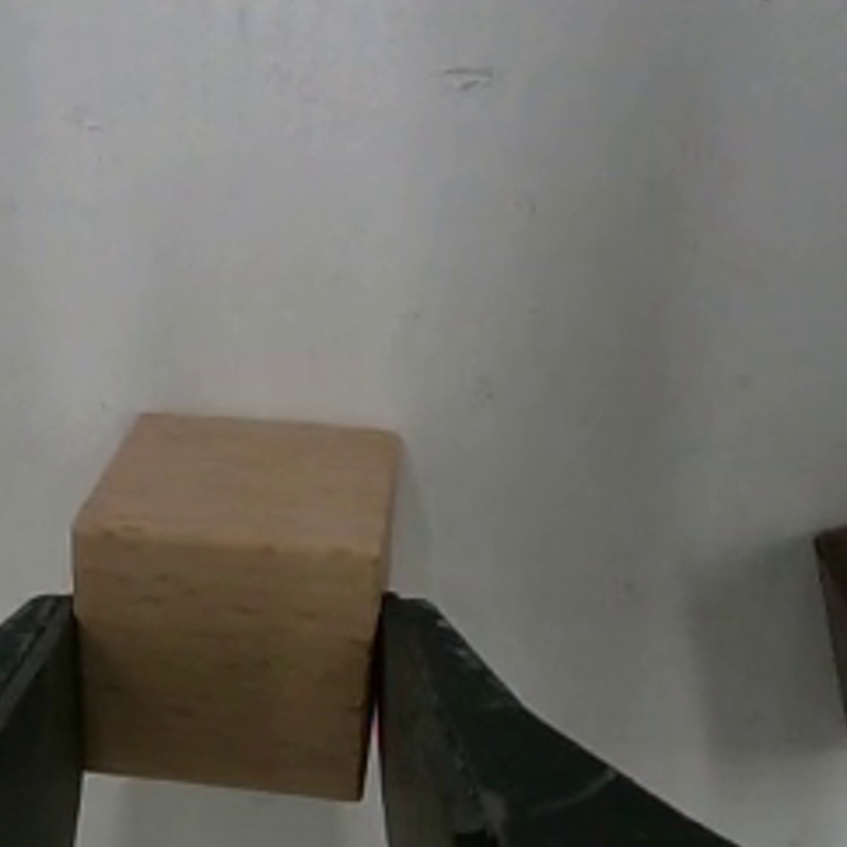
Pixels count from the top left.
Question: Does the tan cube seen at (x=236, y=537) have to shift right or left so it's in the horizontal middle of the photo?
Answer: Right

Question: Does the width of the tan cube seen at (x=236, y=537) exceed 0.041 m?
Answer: No

